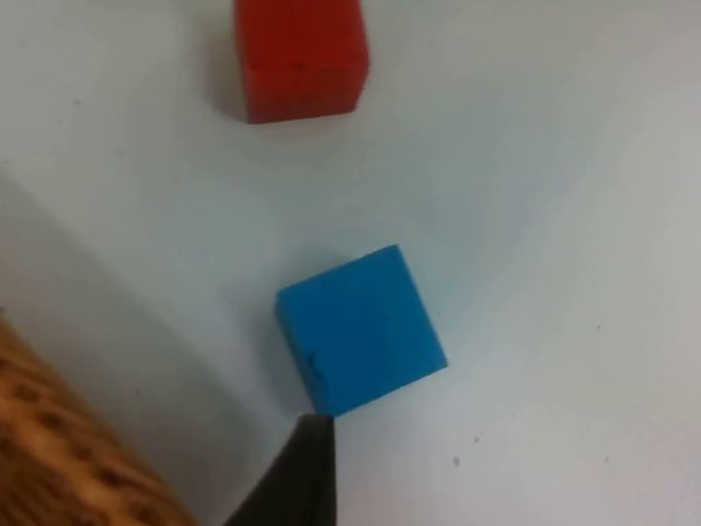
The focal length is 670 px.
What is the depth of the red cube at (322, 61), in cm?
25.6
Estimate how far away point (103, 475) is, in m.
0.208
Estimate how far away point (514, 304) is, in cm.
29.9
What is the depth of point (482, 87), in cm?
31.6
